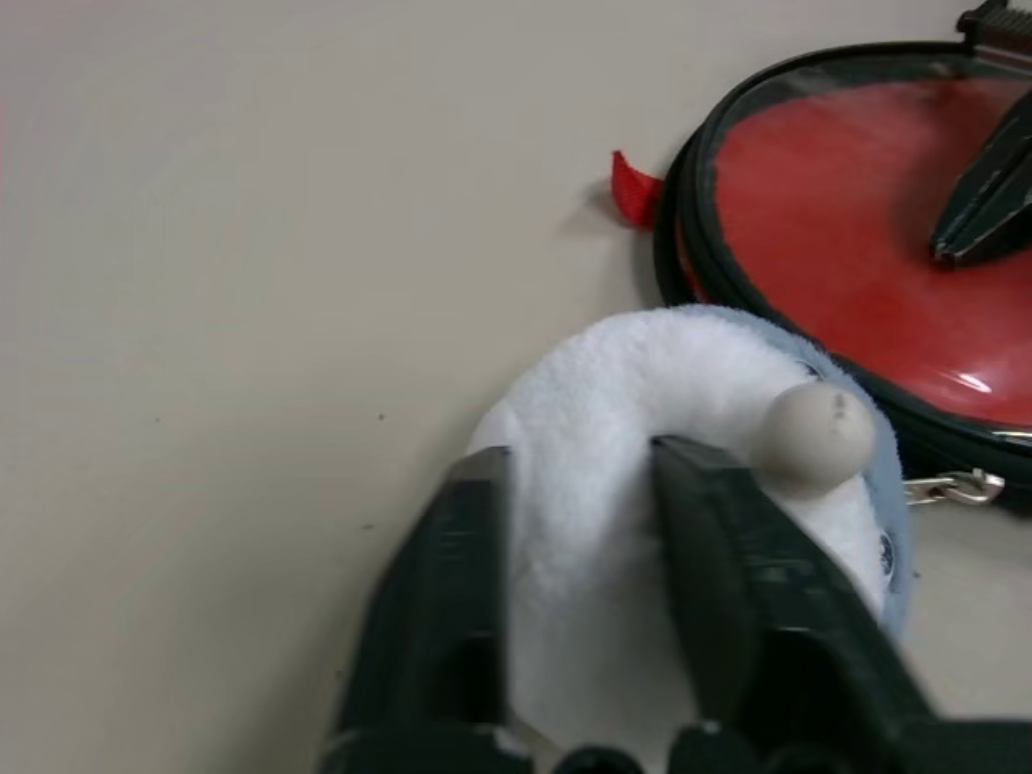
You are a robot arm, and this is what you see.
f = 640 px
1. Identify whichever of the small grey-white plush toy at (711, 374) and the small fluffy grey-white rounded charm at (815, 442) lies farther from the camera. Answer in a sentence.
Given the small grey-white plush toy at (711, 374) and the small fluffy grey-white rounded charm at (815, 442), the farther one from the lens is the small grey-white plush toy.
